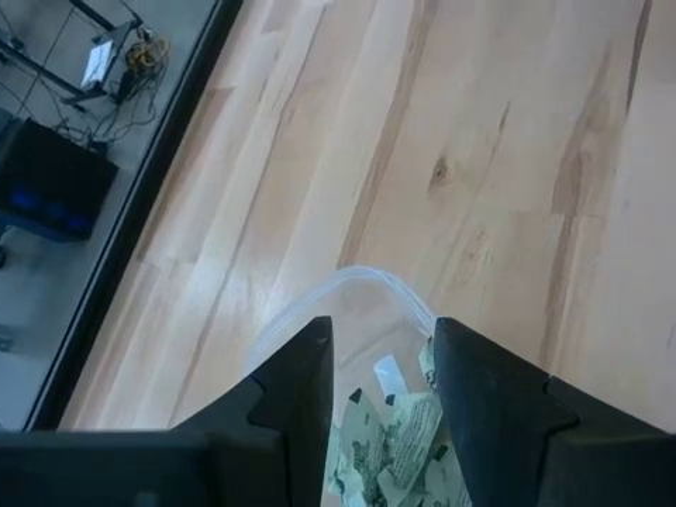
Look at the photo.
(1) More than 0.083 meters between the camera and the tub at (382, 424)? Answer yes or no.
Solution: yes
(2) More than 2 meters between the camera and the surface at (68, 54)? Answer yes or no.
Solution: yes
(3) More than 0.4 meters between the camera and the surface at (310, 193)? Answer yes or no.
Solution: no
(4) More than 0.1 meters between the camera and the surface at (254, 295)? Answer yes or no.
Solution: yes
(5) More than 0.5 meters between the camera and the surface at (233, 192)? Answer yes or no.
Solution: no
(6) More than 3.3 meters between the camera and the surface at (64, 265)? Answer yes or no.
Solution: no
